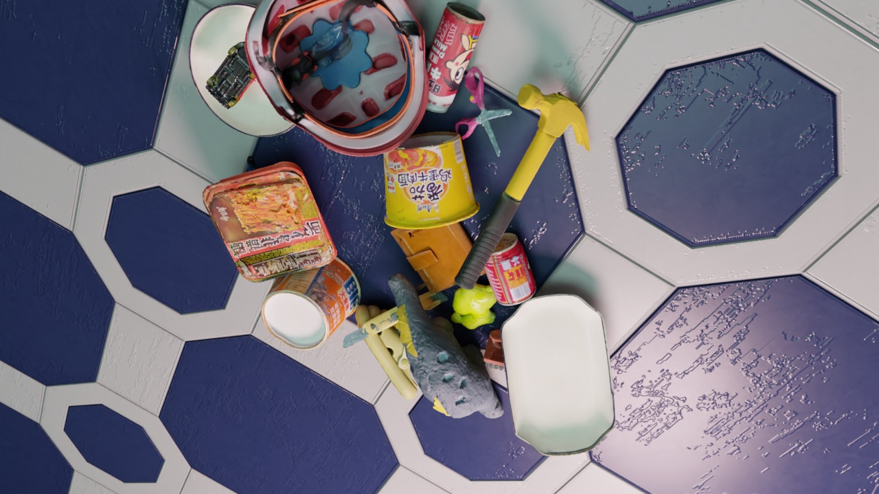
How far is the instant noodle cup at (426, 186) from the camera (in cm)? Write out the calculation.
Endpoints: (432, 132), (432, 228)
True size ≈ 13.5 cm
Apparent size = 228 - 132 = 96 px
Focal length ≈ 630 px
Distance from the camera = focal length * true size / apparent size = 630 * 13.5 / 96 = 88.6 cm
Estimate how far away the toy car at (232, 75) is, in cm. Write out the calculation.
Endpoints: (244, 42), (208, 91)
True size ≈ 8.5 cm
Apparent size = sqrt((244 - 208)^2 + (91 - 42)^2) = 61 px
Distance from the camera = focal length * true size / apparent size = 630 * 8.5 / 61 = 87.8 cm
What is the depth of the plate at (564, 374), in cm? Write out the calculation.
Endpoints: (549, 295), (568, 455)
True size ≈ 25.2 cm
Apparent size = sqrt((568 - 549)^2 + (455 - 295)^2) = 161 px
Distance from the camera = focal length * true size / apparent size = 630 * 25.2 / 161 = 98.6 cm
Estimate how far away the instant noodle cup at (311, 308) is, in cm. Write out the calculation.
Endpoints: (274, 335), (346, 264)
True size ≈ 17.3 cm
Apparent size = sqrt((346 - 274)^2 + (335 - 264)^2) = 101 px
Distance from the camera = focal length * true size / apparent size = 630 * 17.3 / 101 = 107.9 cm
